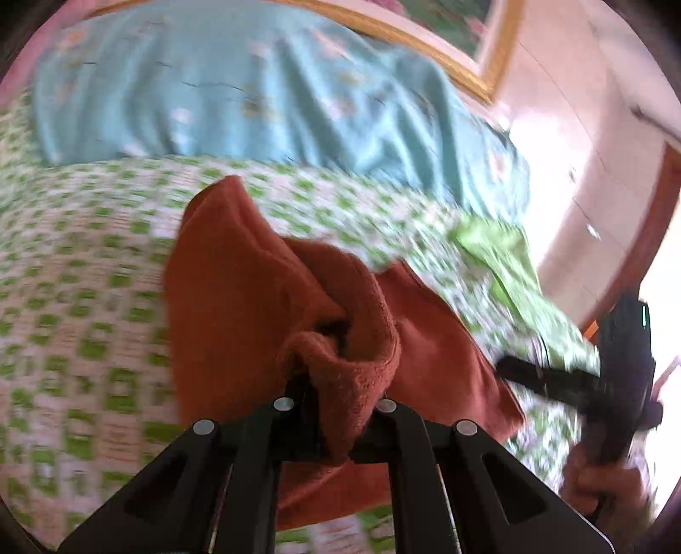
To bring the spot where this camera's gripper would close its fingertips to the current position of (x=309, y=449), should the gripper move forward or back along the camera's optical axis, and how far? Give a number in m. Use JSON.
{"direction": "back", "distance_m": 0.066}

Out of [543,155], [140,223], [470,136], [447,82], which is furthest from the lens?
[543,155]

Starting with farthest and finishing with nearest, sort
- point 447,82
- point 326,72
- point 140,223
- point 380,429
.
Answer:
point 447,82 > point 326,72 > point 140,223 > point 380,429

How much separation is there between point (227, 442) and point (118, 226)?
41.4 centimetres

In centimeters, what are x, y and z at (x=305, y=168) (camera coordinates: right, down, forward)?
(-6.1, -23.7, 49.5)

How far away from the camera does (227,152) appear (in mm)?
440

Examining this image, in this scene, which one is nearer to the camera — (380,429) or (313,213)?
(380,429)

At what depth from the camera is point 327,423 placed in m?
0.072

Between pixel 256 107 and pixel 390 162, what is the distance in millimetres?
319

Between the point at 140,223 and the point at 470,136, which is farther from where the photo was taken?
the point at 470,136

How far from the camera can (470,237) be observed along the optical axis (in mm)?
665

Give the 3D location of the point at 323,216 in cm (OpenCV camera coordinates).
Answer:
(-2.4, -13.3, 49.3)

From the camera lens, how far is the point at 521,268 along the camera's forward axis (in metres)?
0.690

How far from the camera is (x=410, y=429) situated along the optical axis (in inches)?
2.50

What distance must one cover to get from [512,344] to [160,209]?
661mm

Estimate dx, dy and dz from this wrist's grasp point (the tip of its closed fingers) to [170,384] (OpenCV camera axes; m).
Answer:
(-0.150, 0.056, 0.063)

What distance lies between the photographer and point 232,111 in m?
0.387

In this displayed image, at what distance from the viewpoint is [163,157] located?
0.396 m

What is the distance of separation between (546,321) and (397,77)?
0.706 m

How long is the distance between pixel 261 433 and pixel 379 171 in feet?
1.943

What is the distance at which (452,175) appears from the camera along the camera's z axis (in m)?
0.615

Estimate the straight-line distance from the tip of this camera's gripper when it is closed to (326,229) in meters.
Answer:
0.373

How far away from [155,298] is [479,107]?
106.7 cm

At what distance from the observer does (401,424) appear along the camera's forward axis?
6.7 centimetres

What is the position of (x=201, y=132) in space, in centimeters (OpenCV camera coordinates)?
(-25.9, -29.5, 39.6)

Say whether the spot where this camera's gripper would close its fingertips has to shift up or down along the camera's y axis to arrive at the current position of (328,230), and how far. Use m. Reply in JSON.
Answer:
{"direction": "up", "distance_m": 0.137}

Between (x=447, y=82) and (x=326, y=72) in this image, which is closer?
(x=326, y=72)
